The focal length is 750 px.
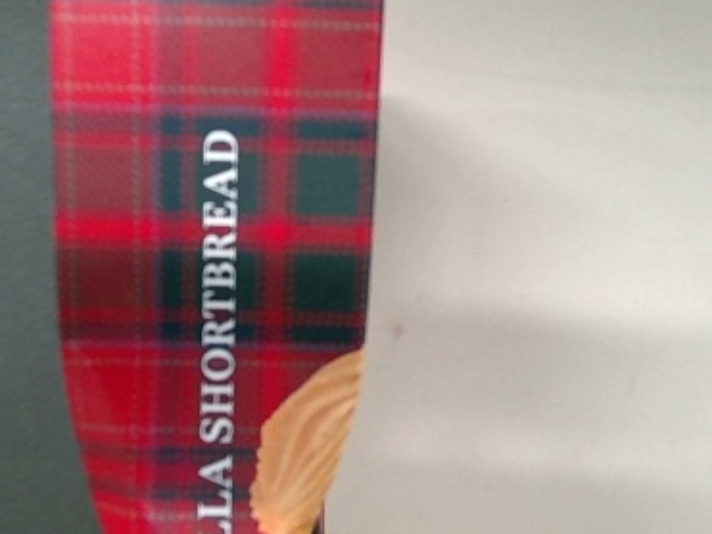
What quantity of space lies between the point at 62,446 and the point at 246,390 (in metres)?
0.169

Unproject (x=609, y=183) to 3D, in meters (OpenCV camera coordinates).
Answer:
(0.080, -0.027, 0.247)

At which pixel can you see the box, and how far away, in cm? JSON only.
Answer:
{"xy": [213, 310], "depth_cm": 8.5}

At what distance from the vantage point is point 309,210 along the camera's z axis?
85mm

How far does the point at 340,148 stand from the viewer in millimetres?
85

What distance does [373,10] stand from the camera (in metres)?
0.083

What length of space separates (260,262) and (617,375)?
0.640 feet

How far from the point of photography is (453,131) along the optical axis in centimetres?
23.8

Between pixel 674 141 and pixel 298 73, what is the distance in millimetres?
199

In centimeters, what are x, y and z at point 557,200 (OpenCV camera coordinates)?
(6.4, -2.1, 24.4)

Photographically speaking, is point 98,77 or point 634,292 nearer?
point 98,77

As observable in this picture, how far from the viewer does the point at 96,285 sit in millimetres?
84

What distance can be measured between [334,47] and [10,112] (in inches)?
6.77

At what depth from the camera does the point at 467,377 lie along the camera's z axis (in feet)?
0.801

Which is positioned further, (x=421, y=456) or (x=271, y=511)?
(x=421, y=456)

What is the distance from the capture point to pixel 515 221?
0.243 metres

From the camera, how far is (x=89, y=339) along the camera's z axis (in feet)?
0.278
